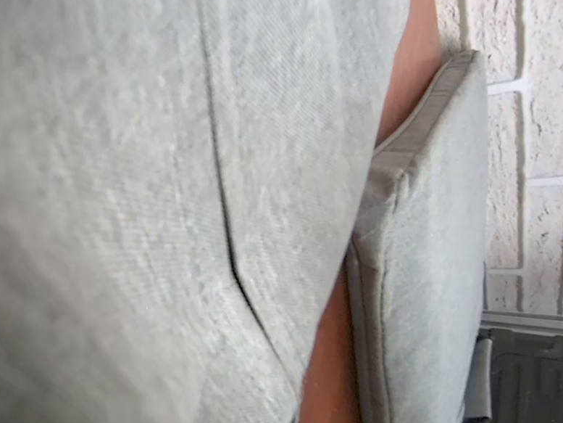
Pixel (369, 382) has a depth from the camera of 30.5 cm.
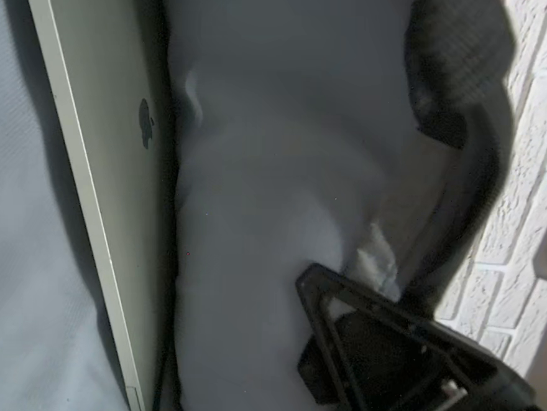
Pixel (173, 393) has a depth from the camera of 26.2 cm.
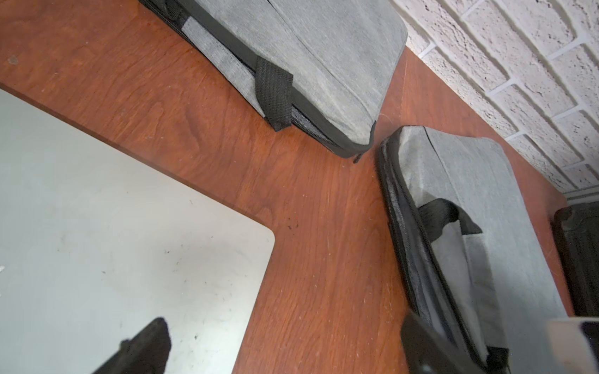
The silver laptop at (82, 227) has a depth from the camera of 14.6 cm.
